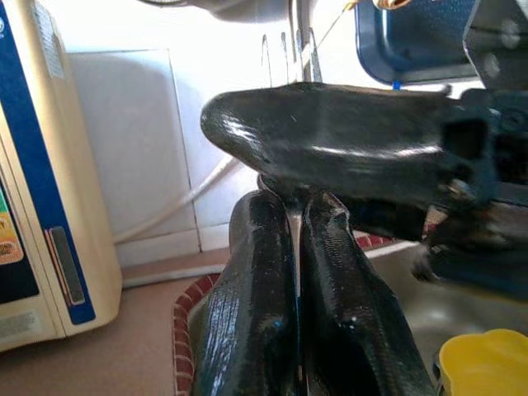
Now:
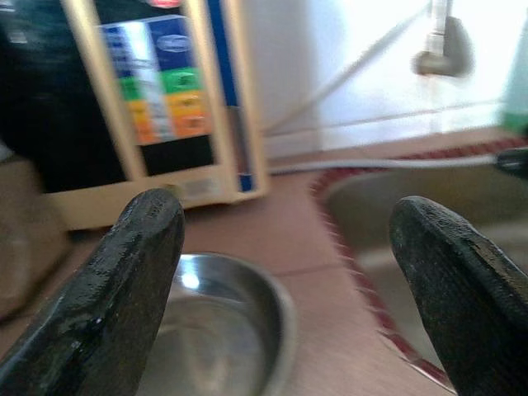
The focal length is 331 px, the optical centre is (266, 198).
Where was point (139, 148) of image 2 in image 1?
out of view
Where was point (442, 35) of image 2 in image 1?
hidden
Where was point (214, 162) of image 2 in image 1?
[29, 293]
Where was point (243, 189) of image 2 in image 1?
[75, 320]
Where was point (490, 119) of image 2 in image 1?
hidden
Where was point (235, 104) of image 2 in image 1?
[55, 224]
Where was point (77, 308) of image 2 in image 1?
on the gripper
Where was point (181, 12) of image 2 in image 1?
out of view
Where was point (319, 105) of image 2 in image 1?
[196, 204]
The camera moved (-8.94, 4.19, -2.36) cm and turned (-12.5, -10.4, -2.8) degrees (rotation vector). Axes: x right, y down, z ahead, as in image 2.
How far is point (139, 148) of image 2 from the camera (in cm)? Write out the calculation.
Match in image 1: out of view, so can't triangulate
Depth ≈ 31.0 cm
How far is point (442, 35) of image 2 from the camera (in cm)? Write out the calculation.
Match in image 1: hidden, so can't triangulate
Depth ≈ 46.2 cm
